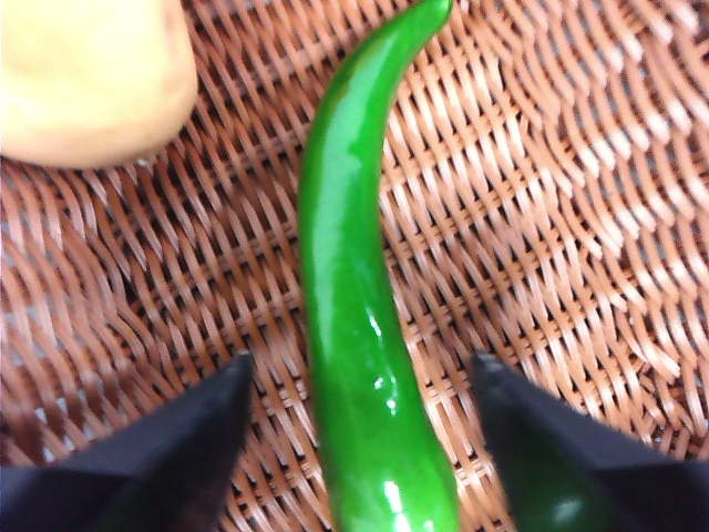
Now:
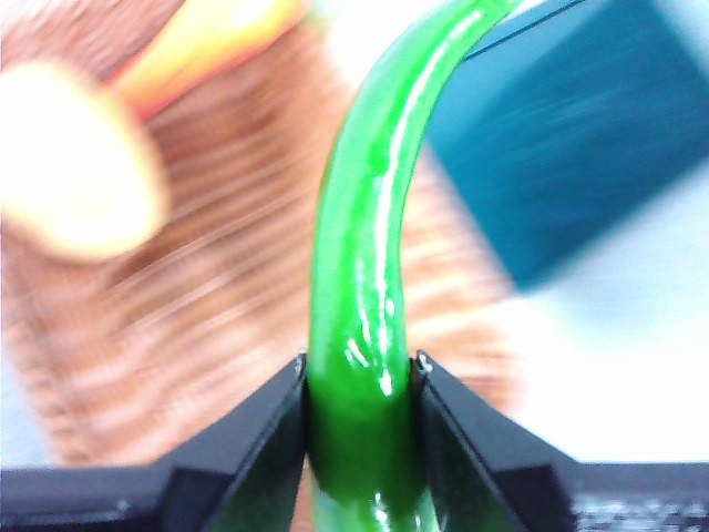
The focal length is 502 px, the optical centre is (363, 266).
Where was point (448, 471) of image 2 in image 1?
on the gripper
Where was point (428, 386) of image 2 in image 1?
on the gripper
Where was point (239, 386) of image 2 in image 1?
hidden
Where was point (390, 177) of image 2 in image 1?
moved
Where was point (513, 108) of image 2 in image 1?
out of view
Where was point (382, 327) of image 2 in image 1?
moved
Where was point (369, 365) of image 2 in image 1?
moved
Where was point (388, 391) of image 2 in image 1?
moved
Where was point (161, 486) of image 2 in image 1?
on the gripper
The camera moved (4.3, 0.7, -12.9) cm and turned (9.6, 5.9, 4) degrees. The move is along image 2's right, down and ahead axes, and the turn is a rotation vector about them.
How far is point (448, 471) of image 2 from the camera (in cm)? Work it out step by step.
In image 1: it moves with the camera, so can't triangulate
Depth by eye ≈ 10.2 cm
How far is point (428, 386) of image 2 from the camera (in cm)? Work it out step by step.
In image 1: it moves with the camera, so can't triangulate
Depth by eye ≈ 11.1 cm
